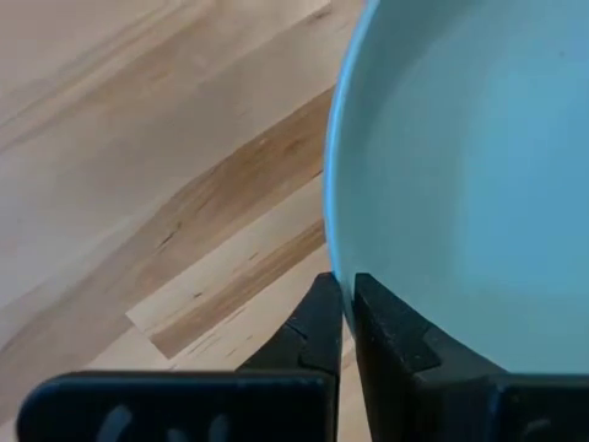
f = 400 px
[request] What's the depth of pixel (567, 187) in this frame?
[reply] 128 millimeters
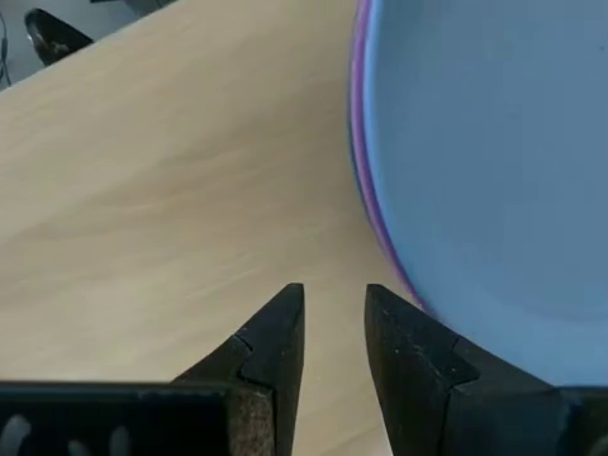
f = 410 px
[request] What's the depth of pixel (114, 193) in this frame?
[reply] 158 millimeters
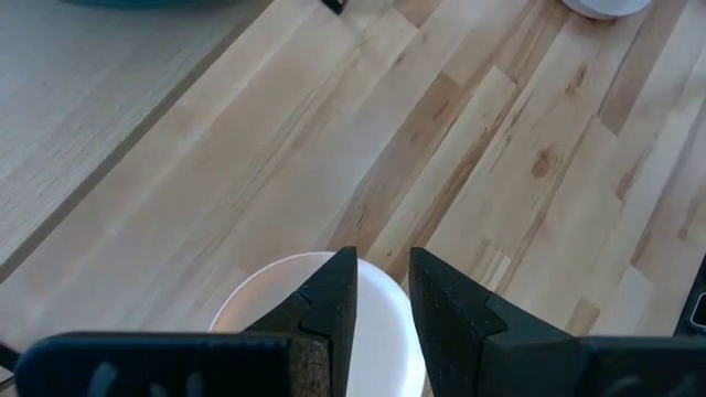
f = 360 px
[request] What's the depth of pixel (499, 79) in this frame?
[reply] 391 millimeters
